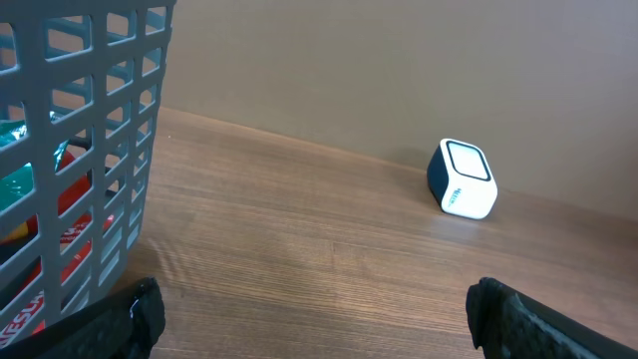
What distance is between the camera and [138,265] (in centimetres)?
29.8

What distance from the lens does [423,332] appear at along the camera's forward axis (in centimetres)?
31.9

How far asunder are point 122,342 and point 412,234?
0.423 meters

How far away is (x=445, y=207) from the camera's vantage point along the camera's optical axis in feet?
1.739

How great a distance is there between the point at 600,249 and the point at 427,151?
350 mm

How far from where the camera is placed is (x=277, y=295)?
31.1 centimetres

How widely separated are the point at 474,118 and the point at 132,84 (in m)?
0.596

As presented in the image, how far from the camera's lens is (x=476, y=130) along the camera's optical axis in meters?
0.631

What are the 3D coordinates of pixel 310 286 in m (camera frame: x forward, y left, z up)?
(0.332, 0.009, -0.109)

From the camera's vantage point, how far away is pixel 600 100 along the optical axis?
598mm

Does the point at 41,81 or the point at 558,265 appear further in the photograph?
the point at 558,265

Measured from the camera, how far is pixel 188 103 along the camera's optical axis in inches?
23.61

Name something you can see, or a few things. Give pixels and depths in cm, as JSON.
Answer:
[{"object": "basket wall", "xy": [91, 150], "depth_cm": 15.7}, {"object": "scanner", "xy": [464, 178], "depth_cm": 51.8}]

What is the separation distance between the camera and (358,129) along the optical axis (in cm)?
62.9

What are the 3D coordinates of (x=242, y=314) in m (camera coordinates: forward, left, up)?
(0.284, 0.067, -0.118)

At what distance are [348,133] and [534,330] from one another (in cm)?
57.7

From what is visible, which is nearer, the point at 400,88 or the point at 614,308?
the point at 614,308

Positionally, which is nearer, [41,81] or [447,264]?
[41,81]
